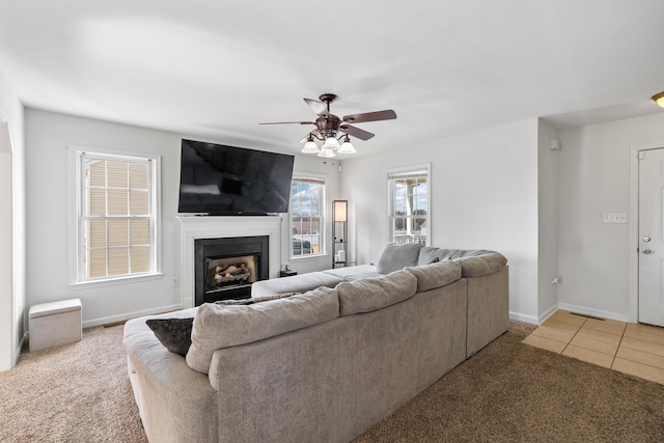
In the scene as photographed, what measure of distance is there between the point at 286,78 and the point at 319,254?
3.79m

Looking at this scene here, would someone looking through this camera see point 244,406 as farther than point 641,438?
No

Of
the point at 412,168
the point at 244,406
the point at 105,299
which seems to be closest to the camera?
the point at 244,406

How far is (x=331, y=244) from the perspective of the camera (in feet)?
19.7

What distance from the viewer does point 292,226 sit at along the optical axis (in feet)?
18.1

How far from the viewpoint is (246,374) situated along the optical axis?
1.35 m

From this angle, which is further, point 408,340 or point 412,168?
point 412,168

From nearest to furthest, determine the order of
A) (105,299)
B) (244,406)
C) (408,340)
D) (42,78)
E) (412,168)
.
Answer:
(244,406) → (408,340) → (42,78) → (105,299) → (412,168)

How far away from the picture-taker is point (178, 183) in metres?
4.19

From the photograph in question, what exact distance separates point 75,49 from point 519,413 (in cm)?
373

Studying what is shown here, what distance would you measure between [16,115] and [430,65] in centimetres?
353

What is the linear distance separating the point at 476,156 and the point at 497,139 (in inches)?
12.3

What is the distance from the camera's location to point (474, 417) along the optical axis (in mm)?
1963

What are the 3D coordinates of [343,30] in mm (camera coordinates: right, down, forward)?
(71, -1140, 1885)

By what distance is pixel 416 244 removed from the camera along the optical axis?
14.1 ft

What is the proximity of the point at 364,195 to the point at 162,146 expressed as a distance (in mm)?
3259

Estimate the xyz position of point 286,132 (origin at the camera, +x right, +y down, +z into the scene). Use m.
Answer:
(-0.59, -1.17, 4.15)

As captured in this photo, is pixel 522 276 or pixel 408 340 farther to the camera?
pixel 522 276

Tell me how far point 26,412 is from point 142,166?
2.80 meters

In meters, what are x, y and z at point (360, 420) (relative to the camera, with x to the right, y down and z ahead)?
(0.16, 1.13, 1.79)

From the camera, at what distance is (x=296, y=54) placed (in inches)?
84.9

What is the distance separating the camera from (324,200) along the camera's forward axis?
5.96 m

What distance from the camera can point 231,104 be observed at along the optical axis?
313 cm
